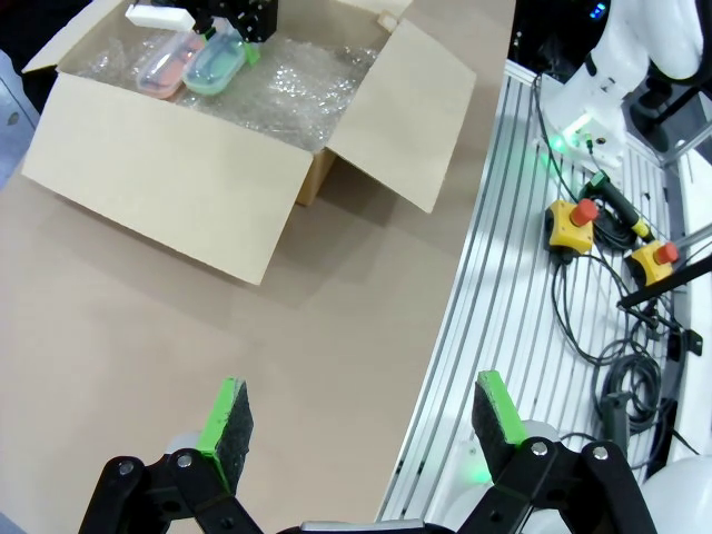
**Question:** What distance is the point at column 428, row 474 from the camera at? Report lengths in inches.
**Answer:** ~20.0 in

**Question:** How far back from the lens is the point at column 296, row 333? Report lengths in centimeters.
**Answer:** ~39.6 cm

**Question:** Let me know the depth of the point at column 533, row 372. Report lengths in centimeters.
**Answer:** ~58.3 cm

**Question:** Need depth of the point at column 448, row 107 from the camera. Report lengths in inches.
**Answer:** ~16.6 in

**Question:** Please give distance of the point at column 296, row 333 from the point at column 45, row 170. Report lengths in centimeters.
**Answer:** ~33.8 cm

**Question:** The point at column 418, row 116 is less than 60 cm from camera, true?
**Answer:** Yes

